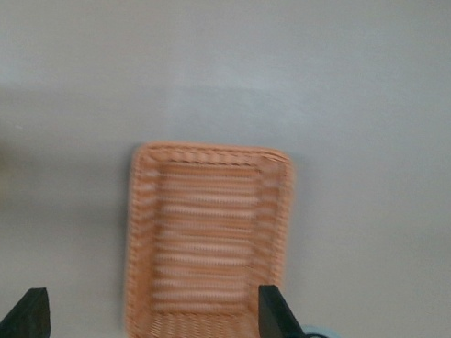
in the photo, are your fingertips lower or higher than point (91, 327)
higher
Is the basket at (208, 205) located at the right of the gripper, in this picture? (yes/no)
yes
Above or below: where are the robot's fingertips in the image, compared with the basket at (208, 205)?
below
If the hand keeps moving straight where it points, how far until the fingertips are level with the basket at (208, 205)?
0.438 m
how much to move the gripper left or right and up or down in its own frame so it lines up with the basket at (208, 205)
right 0.068 m, down 0.063 m
